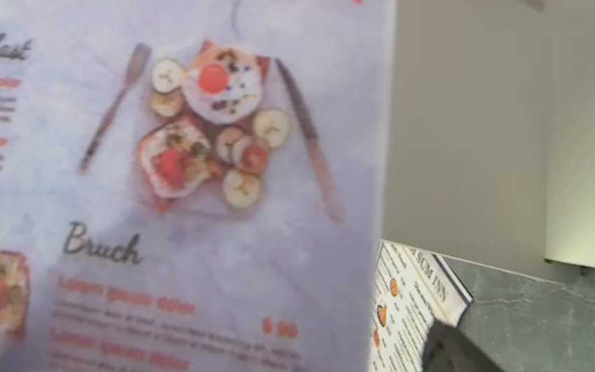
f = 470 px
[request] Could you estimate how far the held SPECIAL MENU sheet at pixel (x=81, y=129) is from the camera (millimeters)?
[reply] about 94 mm
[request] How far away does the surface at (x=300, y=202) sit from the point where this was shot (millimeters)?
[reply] about 94 mm
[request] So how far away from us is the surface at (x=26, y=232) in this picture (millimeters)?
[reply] about 93 mm
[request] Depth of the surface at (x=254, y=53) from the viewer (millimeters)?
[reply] about 96 mm
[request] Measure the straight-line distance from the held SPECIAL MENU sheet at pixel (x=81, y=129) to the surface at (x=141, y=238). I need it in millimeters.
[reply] about 25 mm
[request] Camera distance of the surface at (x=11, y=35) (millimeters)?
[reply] about 95 mm
